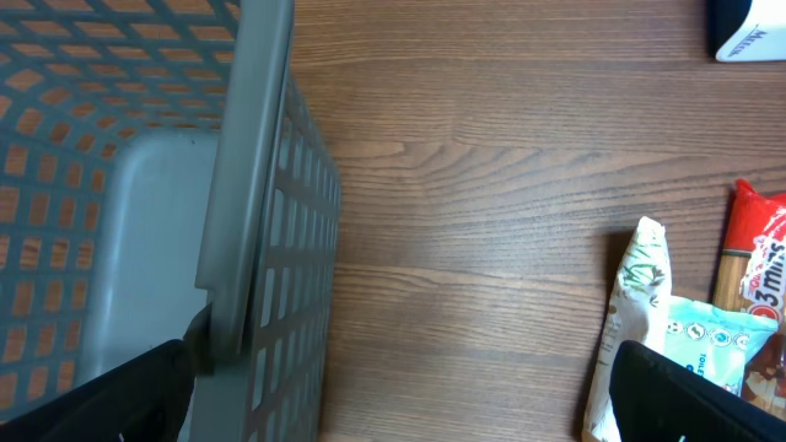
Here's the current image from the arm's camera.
* **gripper tip distance to the teal wipes pack at (716, 337):** 34.1 centimeters
